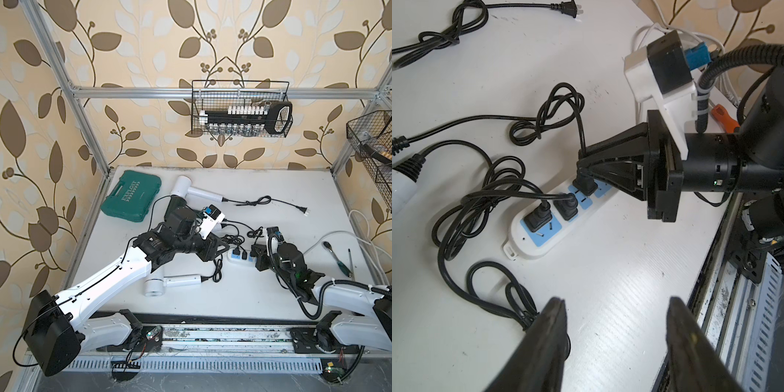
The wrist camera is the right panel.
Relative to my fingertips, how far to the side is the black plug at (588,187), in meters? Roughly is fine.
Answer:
left by 0.03 meters
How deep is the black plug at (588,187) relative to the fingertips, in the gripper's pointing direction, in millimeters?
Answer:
191 millimeters
